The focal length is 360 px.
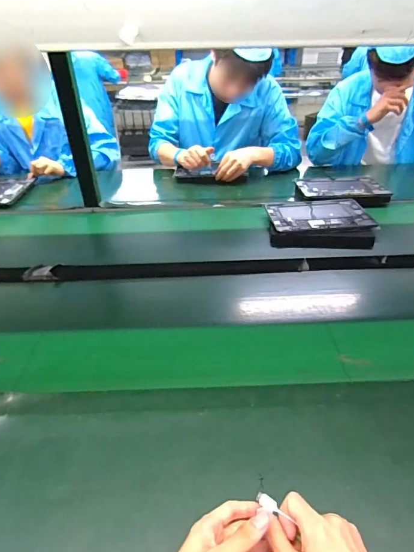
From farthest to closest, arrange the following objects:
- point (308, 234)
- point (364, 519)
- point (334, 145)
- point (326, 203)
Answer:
1. point (334, 145)
2. point (326, 203)
3. point (308, 234)
4. point (364, 519)

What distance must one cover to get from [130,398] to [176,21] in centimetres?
43.7

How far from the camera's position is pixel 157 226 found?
42.68 inches

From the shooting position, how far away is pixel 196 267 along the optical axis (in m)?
0.83

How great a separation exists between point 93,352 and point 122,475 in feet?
0.68

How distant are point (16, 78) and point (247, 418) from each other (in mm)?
1294

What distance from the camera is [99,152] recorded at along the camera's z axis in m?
1.34

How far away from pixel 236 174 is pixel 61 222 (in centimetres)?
55.1

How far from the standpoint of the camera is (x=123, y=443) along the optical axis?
452 mm

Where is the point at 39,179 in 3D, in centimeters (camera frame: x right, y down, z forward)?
(-58.1, -33.4, 126.5)

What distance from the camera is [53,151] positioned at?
4.512ft

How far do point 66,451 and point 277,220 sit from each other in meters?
0.69

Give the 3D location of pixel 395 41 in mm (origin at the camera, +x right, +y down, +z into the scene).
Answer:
(148, -183, 280)

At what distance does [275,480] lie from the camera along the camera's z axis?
0.41 meters

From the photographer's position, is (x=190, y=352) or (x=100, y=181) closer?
(x=190, y=352)

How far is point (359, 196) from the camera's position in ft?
3.29

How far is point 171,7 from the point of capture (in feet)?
0.90

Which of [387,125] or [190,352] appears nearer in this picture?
[190,352]

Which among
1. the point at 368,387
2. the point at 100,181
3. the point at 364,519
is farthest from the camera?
the point at 100,181

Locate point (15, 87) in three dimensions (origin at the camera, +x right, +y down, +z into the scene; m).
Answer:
(-0.642, -0.630, 1.227)

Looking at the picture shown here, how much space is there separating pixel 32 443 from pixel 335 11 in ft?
1.81

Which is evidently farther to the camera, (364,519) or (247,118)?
(247,118)

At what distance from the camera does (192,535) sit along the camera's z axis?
12.89 inches
